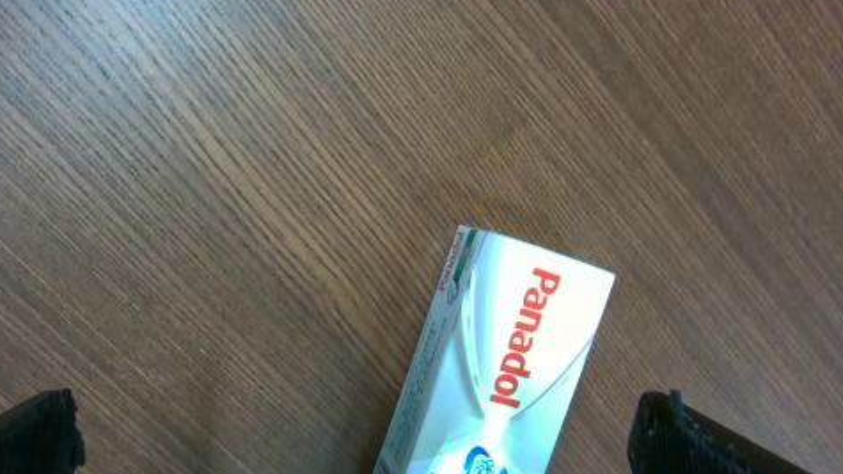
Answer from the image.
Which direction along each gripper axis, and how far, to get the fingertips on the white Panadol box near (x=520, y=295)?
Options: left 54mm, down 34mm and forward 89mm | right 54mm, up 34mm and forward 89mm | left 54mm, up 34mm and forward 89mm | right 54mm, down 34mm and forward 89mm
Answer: right 54mm, down 34mm and forward 89mm
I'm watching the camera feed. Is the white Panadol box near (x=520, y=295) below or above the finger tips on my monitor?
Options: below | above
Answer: above
